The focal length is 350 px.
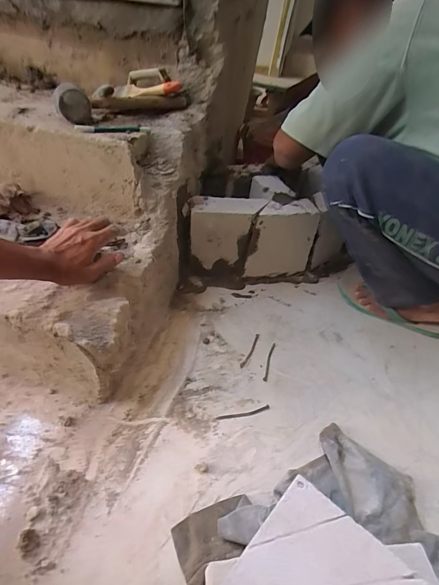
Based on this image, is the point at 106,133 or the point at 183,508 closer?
the point at 183,508

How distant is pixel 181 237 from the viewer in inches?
31.99

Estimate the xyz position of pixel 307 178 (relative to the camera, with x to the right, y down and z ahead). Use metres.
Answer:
(0.263, -0.341, 1.044)

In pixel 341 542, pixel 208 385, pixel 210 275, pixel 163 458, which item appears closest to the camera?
pixel 341 542

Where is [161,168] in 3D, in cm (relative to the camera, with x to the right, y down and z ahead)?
(-11.9, -25.8, 72.6)

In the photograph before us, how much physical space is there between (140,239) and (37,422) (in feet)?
1.256

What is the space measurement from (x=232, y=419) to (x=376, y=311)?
45.4cm

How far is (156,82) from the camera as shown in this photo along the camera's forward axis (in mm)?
826

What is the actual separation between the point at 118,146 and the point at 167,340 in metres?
0.402

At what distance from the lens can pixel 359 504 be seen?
20.70 inches

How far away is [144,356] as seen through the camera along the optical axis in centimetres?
70.9

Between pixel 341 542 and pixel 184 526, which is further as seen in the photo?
pixel 184 526

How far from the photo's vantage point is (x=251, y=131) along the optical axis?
3.782 ft

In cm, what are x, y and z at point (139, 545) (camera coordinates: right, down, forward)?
(-10.8, 34.4, 47.5)

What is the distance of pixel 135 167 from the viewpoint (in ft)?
2.361

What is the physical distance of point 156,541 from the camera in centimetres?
48.0

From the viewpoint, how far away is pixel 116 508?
50.5cm

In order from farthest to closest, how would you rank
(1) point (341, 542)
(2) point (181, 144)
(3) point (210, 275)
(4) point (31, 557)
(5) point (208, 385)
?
(3) point (210, 275)
(2) point (181, 144)
(5) point (208, 385)
(4) point (31, 557)
(1) point (341, 542)

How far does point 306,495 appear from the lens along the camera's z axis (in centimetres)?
39.7

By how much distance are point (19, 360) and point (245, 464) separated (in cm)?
43.6

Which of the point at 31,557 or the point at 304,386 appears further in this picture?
the point at 304,386

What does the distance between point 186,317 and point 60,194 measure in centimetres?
41.0

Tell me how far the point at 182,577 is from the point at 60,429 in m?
0.290
